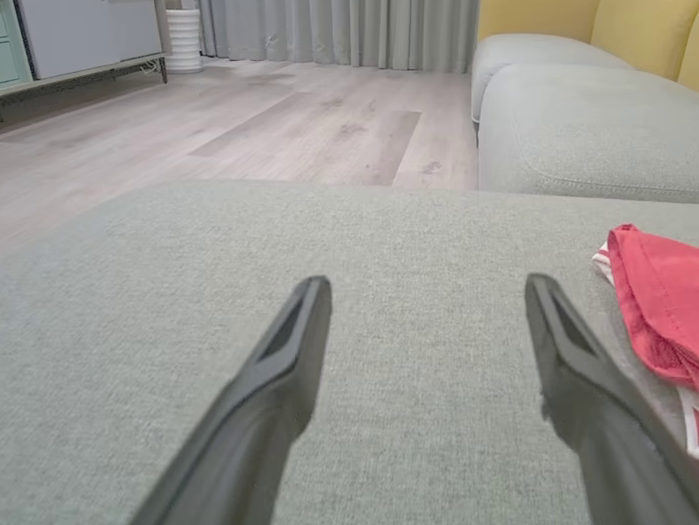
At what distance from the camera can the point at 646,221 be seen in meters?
0.382

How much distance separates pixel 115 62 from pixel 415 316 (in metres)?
2.637

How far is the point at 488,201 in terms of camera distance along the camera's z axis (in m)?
0.441

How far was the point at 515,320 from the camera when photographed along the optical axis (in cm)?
27.0

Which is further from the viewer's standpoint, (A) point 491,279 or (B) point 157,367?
(A) point 491,279

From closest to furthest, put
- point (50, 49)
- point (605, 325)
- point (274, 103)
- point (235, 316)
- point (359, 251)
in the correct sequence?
point (605, 325), point (235, 316), point (359, 251), point (50, 49), point (274, 103)

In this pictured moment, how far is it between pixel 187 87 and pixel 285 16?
4.065 ft

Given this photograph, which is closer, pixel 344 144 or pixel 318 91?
pixel 344 144

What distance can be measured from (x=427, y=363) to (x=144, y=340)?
0.492ft

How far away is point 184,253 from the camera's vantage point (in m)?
0.364

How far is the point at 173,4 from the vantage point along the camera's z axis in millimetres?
3087

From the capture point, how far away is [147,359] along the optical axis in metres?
0.267

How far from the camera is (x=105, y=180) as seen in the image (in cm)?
155.5

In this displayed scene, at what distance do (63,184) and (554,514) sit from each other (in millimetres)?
1663

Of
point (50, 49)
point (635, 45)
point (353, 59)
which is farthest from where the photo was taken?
point (353, 59)

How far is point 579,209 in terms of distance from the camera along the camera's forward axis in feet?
1.362

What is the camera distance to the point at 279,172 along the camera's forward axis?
5.328 ft

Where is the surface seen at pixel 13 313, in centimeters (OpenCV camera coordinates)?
(-19.6, 3.0, 31.9)

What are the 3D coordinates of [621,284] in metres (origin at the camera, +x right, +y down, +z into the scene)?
(0.153, 0.013, 0.260)

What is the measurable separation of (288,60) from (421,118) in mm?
1865

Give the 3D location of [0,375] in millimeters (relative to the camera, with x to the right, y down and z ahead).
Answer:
(-171, 56, 268)

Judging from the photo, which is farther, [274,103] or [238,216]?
[274,103]

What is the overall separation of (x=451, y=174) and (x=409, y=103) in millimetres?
1092
